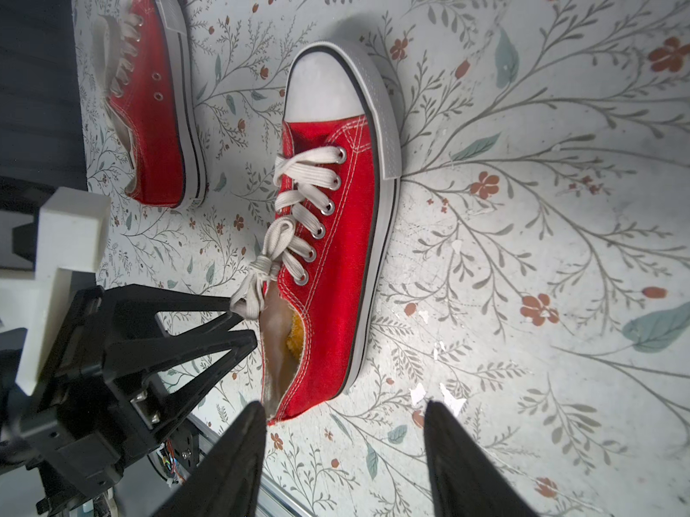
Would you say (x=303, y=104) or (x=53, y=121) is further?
(x=53, y=121)

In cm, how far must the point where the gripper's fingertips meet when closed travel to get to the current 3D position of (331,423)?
20.3

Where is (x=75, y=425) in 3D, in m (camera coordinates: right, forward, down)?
(-0.141, 0.155, 0.081)

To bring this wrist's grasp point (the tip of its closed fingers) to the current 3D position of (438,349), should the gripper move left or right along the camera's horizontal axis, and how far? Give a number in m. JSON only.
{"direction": "right", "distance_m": 0.065}

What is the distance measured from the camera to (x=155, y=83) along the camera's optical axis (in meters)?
0.30

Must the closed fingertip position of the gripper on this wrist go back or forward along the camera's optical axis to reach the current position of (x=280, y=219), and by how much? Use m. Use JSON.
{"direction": "forward", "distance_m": 0.084}

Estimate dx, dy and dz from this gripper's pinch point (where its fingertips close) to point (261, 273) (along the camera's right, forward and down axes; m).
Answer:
(-0.052, 0.078, -0.041)

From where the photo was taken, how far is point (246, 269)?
320mm

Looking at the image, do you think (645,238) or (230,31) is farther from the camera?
(230,31)

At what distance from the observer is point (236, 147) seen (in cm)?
30.5

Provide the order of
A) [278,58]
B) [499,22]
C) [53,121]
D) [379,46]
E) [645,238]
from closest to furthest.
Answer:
1. [645,238]
2. [499,22]
3. [379,46]
4. [278,58]
5. [53,121]

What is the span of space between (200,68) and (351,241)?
283 millimetres

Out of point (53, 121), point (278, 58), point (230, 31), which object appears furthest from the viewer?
point (53, 121)

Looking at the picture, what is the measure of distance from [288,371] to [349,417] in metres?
0.08

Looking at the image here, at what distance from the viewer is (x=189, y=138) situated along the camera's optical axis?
32.8cm

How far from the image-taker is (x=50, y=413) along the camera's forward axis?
5.70 inches

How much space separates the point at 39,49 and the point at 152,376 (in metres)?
0.67

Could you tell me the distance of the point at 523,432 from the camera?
183 millimetres

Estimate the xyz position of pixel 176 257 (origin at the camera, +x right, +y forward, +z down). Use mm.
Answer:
(-231, 402, -1)

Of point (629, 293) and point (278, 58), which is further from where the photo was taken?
point (278, 58)

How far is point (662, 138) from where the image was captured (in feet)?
0.44

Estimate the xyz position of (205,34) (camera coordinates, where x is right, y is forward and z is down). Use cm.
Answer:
(-15.0, 31.1, -22.6)

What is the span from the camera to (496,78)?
168 mm

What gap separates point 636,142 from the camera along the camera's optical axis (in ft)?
0.46

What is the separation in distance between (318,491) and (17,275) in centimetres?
29.3

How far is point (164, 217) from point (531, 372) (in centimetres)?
44.9

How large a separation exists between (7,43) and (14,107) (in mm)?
93
